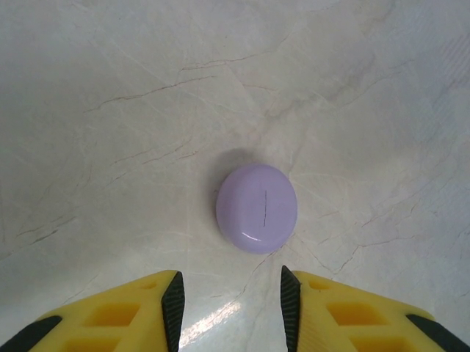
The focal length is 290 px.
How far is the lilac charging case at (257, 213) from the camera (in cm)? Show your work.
Actual size: about 4.7 cm
Edge pixels: (257, 163), (257, 253)
Size in the image = 253 - 163 = 90 px
Depth = focal length * actual size / size in the image = 290 * 4.7 / 90 = 15.1 cm
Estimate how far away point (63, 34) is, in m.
0.12
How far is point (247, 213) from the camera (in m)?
0.15
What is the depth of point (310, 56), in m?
0.21
